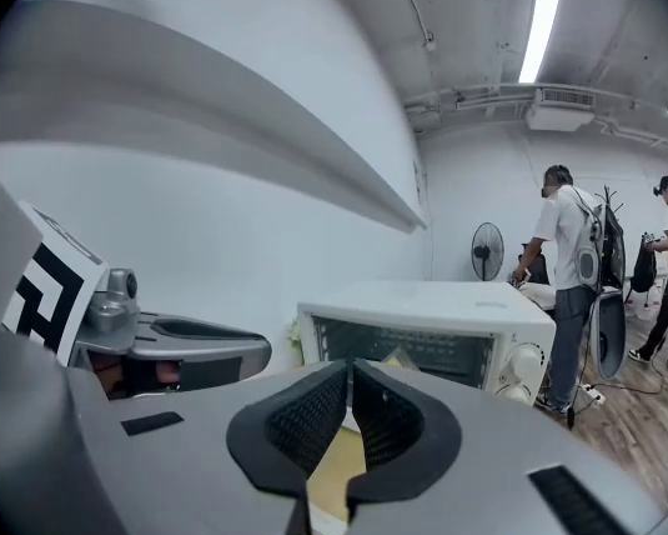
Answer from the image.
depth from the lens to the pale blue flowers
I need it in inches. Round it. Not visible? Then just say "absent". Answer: absent
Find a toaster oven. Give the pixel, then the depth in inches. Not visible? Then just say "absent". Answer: [441, 314], 9 in
